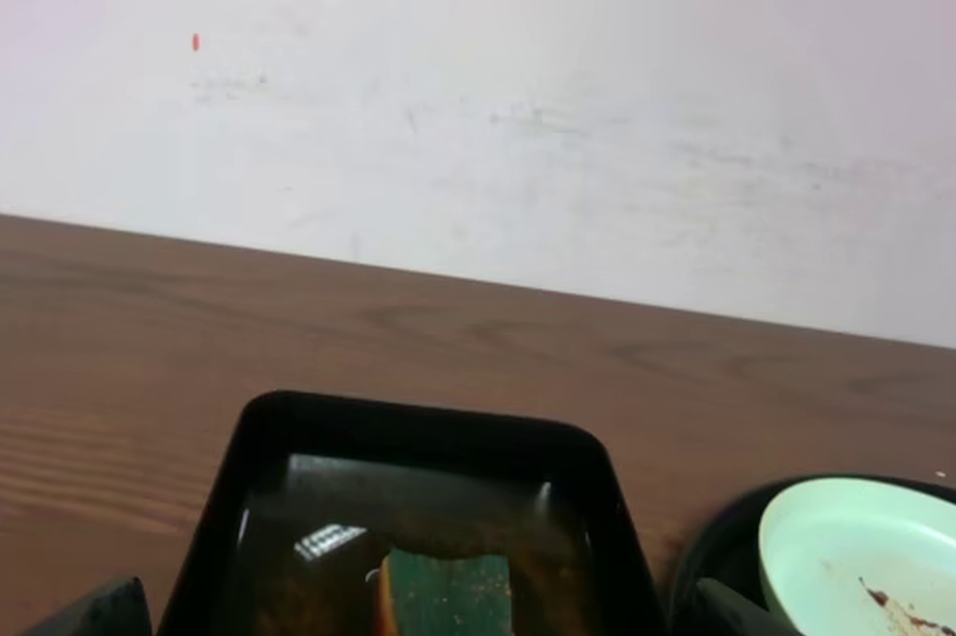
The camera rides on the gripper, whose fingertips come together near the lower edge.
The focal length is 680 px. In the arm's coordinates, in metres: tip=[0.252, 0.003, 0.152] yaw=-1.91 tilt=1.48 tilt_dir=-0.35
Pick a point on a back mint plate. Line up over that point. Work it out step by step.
Back mint plate: at (930, 605)
Where the gripper would land: below the image
Gap right in the image: about 0.276 m
Gap up in the image: about 0.159 m
Image right, in the arm's axes = (cos(yaw), sin(yaw)) = (cos(-1.91), sin(-1.91)) = (-0.333, -0.943)
Image up, in the arm's axes = (-sin(yaw), cos(yaw)) = (0.943, -0.333)
Move = gap right * image right + gap up * image up = 0.276 * (-0.333, -0.943) + 0.159 * (0.943, -0.333) = (0.058, -0.313) m
New position = tip + move = (0.252, 0.003) + (0.058, -0.313) = (0.310, -0.310) m
Length of the move = sqrt(0.058^2 + (-0.313)^2) = 0.318 m
Lined up to begin with (within 0.02 m)? 0.318 >= 0.02, so no
